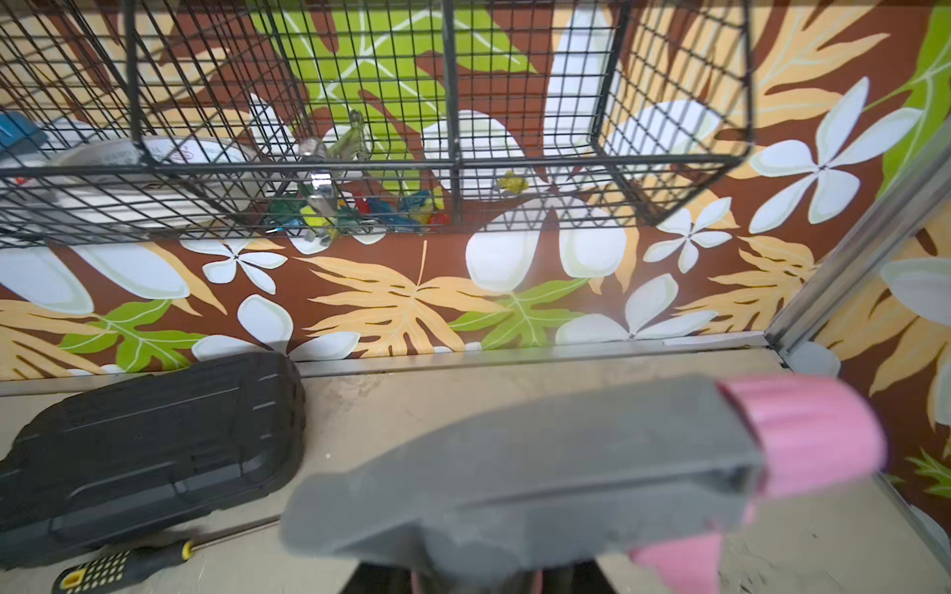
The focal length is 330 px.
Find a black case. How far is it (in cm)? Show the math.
Pixel: (146, 452)
Edge pixels: (122, 382), (166, 527)
Size in the image = sqrt((166 - 122)**2 + (527 - 382)**2) = 152 px
True size ~ 15.1 cm
Distance = focal length * true size / size in the image = 330 * 15.1 / 152 = 32.8 cm
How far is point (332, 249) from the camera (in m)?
0.36
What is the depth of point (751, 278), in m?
0.43
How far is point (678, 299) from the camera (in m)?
0.45
